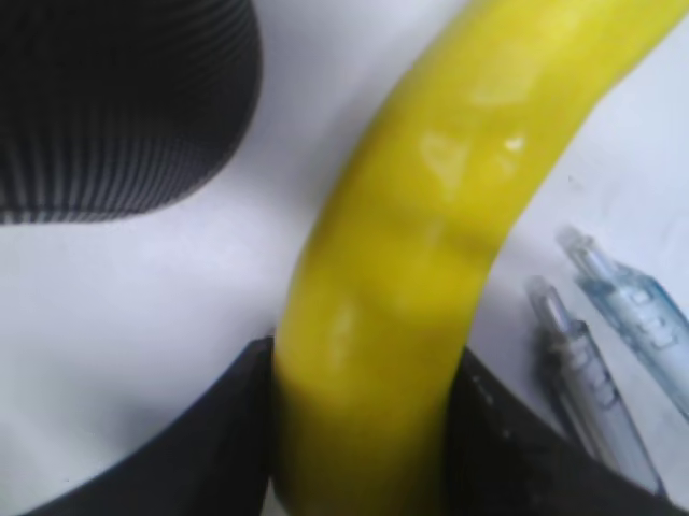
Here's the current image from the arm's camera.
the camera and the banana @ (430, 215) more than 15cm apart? nope
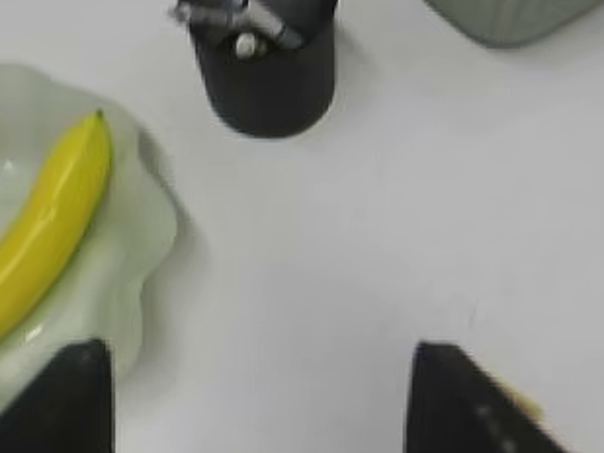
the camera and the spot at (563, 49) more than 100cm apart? nope
